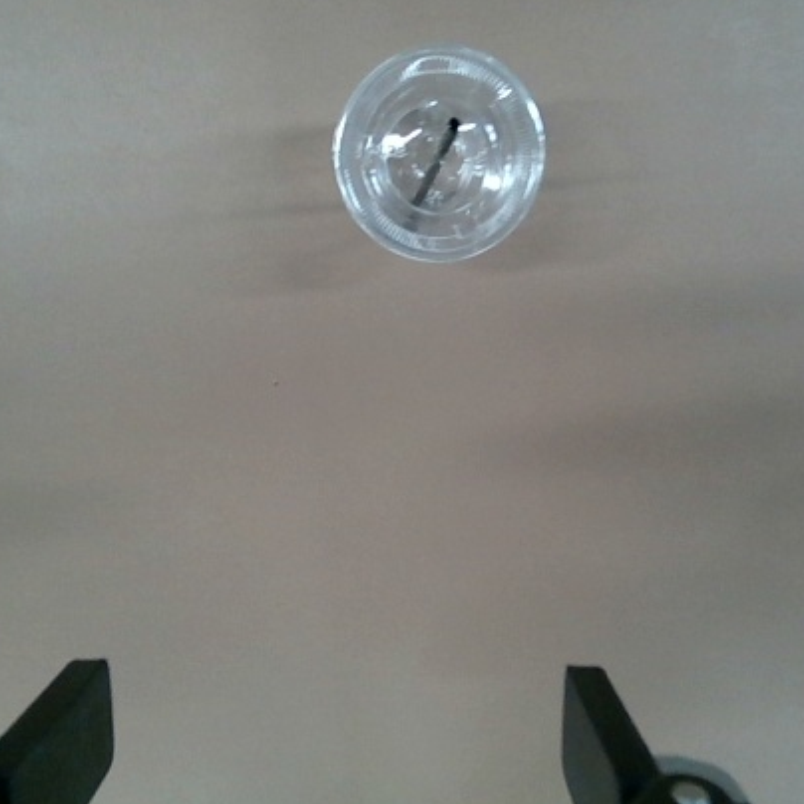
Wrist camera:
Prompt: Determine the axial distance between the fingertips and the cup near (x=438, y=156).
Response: Approximately 22.0 cm.

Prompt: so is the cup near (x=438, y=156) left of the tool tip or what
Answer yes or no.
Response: No.

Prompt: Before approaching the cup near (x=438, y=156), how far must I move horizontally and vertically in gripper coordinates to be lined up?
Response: Right by 3.3 cm; up by 15.2 cm.

